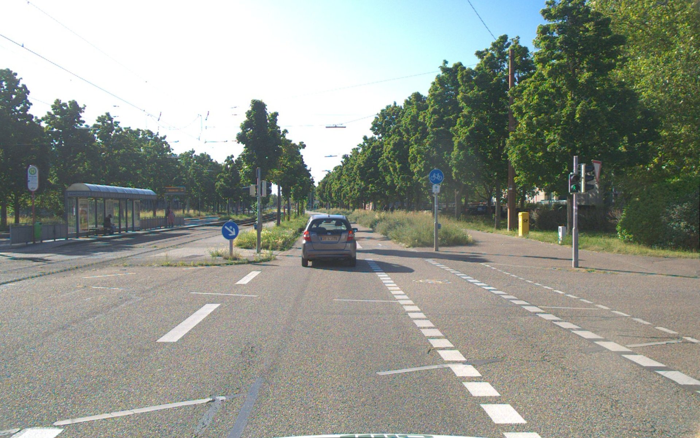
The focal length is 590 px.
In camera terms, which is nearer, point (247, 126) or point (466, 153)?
point (247, 126)

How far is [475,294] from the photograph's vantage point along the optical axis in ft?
38.3

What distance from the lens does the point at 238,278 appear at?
1434 centimetres

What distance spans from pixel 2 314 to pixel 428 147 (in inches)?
1681

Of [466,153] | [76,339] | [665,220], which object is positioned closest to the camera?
[76,339]

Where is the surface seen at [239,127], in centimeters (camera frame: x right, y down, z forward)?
(-577, -416, 2934)

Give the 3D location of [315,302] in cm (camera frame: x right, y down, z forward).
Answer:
(-73, 149, 1062)

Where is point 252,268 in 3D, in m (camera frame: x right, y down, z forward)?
(-3.00, 1.46, 17.09)

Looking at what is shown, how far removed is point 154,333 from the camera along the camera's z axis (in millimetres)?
7890

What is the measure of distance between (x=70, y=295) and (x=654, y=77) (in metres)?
27.4

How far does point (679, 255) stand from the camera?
2067cm

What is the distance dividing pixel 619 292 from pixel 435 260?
8.42m

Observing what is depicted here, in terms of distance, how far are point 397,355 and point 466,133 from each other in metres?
33.2

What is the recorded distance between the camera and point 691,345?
285 inches

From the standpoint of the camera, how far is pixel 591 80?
2562 cm

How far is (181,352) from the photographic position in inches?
265

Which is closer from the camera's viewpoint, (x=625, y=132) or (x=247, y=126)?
(x=625, y=132)

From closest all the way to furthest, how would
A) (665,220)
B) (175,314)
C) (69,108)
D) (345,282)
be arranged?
(175,314) < (345,282) < (665,220) < (69,108)

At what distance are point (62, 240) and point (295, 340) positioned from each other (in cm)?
2774

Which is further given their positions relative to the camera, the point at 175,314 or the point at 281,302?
the point at 281,302

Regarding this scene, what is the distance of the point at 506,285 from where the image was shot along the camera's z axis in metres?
13.0

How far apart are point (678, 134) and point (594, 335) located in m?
23.5

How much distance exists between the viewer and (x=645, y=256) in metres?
20.5
